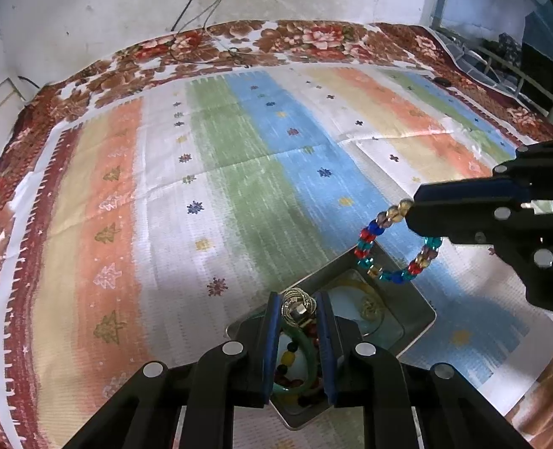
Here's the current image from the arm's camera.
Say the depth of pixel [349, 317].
approximately 9.1 inches
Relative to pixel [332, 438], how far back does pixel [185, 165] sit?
approximately 9.0 inches
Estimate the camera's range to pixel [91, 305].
approximately 9.3 inches
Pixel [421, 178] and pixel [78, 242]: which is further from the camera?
pixel [421, 178]
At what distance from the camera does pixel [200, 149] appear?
approximately 16.1 inches
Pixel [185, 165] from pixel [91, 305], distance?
approximately 9.8 inches
